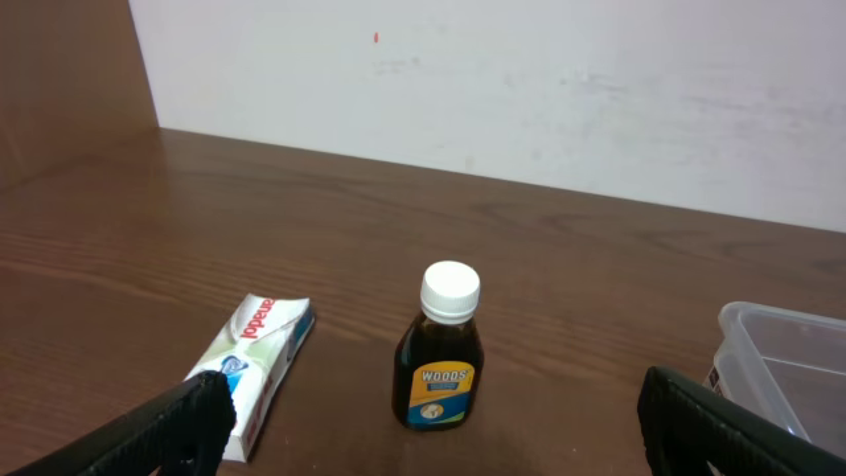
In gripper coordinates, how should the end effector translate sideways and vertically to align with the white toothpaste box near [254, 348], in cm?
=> left 11.0 and down 11.0
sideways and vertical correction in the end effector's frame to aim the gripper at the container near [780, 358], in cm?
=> right 20.7 and down 10.0
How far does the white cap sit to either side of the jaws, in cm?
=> right 1.3
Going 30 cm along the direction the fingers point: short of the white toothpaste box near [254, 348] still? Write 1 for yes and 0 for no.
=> 0
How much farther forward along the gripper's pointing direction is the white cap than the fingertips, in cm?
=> 11.9
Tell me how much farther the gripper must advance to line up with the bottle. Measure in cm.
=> 10.9
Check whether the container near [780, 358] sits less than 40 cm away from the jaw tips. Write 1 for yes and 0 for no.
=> 1
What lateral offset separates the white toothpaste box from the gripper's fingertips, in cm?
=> left 11.0
